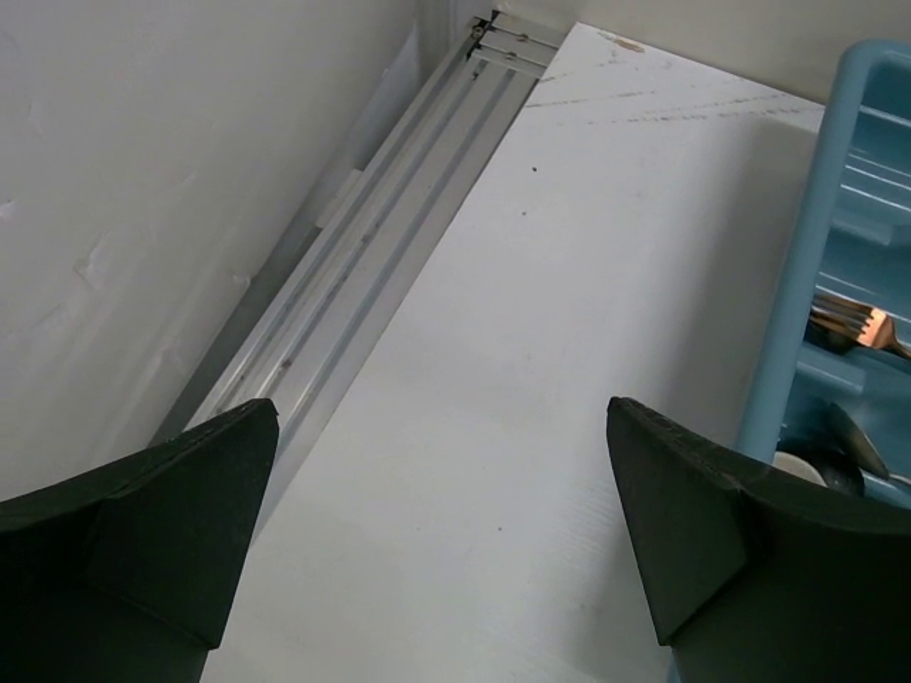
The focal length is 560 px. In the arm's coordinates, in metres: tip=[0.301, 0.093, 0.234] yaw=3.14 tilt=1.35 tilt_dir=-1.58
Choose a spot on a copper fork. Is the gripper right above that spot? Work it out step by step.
Copper fork: pixel (869, 326)
Where the gripper would land: (444, 534)
Error right in the image ≈ 0.298 m
Error up in the image ≈ 0.132 m
Image right, in the arm's axes = (cos(yaw), sin(yaw)) = (cos(3.14), sin(3.14)) = (-1.000, 0.002)
Image up, in the arm's axes = (-sin(yaw), cos(yaw)) = (-0.002, -1.000)
Move = error right · image right + error up · image up = 0.298 · (-1.000, 0.002) + 0.132 · (-0.002, -1.000) = (-0.298, -0.131) m
New position = tip + move = (0.301, 0.093) + (-0.298, -0.131) = (0.003, -0.038) m
Distance to move = √((-0.298)² + (-0.131)²) = 0.326 m
Lined up (within 0.02 m)? 0.326 ≥ 0.02, so no
